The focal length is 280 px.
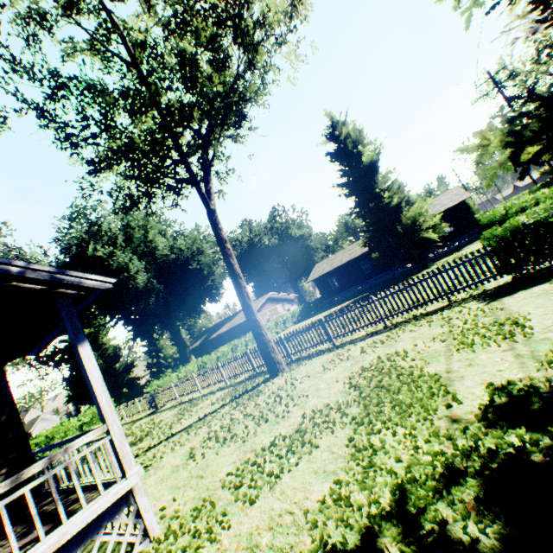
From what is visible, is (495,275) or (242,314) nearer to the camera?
(495,275)

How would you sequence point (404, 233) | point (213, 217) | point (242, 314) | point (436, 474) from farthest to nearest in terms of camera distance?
point (242, 314) → point (404, 233) → point (213, 217) → point (436, 474)

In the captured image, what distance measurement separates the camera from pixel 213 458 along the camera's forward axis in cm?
676

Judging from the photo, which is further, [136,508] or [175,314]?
[175,314]

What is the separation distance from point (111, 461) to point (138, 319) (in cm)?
4161

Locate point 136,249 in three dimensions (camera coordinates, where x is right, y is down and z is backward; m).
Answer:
(-17.77, -3.47, -35.22)

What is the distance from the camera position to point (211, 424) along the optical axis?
9711 millimetres

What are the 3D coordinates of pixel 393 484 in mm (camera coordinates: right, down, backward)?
(1389, 2465, -3279)

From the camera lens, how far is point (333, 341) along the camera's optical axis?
501 inches

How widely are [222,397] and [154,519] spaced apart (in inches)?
333

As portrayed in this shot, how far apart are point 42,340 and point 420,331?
10.6 m

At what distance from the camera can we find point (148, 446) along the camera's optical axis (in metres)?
10.9

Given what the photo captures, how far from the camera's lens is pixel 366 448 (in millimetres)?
4230

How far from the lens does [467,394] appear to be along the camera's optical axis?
4.39m

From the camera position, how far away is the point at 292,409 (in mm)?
7371

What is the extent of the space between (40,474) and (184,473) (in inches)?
155

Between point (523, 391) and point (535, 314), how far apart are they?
10.4ft

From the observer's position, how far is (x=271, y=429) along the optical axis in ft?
22.1

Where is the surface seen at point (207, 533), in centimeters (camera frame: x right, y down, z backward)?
(-103, 384, -413)

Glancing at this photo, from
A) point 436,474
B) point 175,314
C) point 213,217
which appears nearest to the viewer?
point 436,474

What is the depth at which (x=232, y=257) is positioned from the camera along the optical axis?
13125 mm

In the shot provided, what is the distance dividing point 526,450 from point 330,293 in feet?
120

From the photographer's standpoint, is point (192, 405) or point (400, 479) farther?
point (192, 405)
